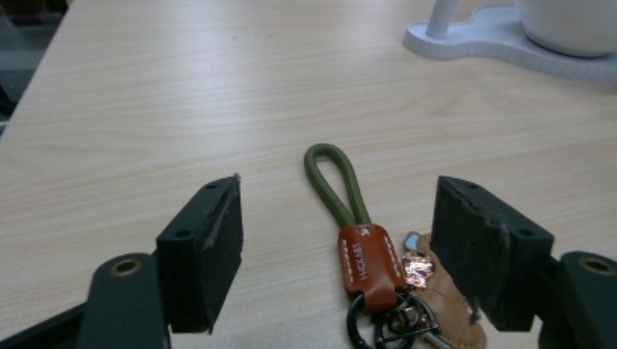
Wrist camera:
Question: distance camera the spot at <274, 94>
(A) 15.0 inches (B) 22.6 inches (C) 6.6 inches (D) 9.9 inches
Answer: (D)

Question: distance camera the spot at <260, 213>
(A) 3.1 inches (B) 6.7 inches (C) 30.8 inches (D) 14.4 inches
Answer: (B)

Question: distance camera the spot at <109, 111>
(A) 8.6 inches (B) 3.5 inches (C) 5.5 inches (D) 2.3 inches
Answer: (A)

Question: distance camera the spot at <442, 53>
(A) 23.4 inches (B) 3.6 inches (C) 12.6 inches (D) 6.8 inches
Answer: (C)

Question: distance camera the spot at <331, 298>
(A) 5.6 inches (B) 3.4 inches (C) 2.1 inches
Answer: (A)

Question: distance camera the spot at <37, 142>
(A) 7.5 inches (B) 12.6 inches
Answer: (A)

